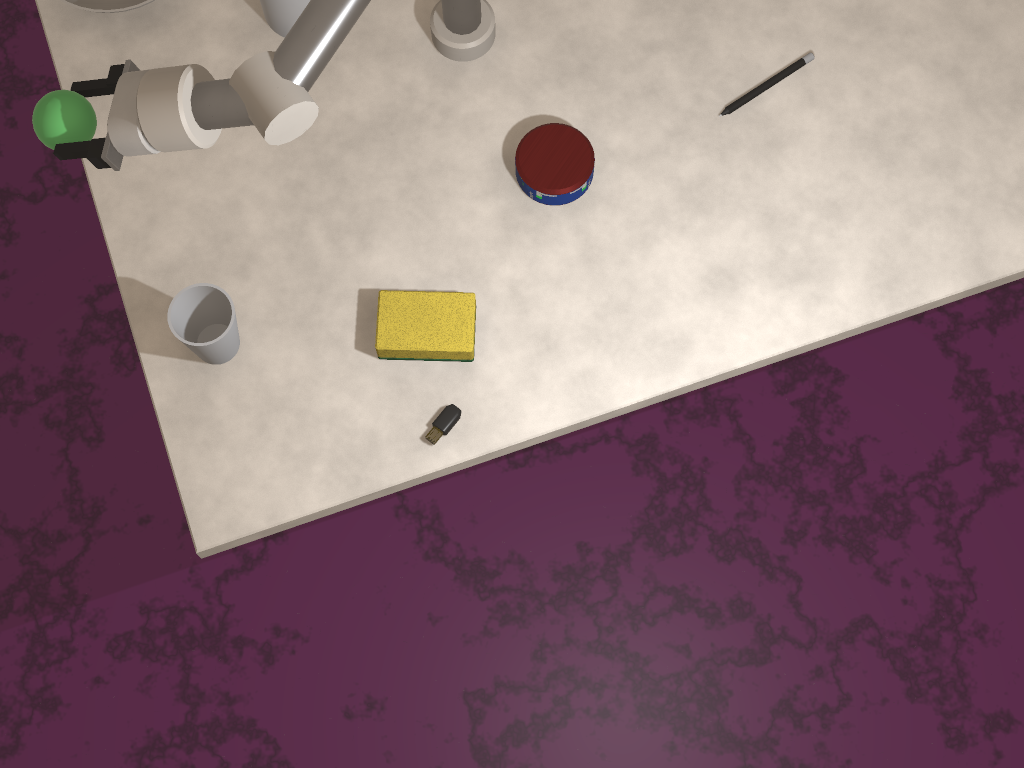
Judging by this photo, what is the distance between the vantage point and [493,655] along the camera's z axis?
2.265 m

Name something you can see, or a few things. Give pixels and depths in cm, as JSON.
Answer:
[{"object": "pen", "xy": [768, 84], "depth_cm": 167.5}, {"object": "cup", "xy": [205, 322], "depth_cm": 158.7}]

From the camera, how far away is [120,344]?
2426 mm

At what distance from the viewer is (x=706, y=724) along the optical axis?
7.318ft

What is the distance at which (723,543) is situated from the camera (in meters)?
2.316

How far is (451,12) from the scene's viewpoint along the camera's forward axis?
1.630m

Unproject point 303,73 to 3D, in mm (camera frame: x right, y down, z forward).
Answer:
(-179, -266, 1304)

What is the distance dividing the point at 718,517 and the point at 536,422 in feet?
2.741

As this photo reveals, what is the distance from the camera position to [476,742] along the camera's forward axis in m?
2.225

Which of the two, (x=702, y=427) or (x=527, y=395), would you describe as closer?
(x=527, y=395)

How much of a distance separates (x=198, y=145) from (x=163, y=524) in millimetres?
1112

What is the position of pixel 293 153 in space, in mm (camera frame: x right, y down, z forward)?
(-239, -252, 1663)

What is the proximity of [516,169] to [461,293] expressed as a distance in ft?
0.512

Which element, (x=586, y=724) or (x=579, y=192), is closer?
(x=579, y=192)

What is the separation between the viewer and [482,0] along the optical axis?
1682mm

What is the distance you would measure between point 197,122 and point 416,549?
3.622 ft

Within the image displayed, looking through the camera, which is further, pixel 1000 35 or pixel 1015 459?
pixel 1015 459

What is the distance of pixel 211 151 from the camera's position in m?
1.664
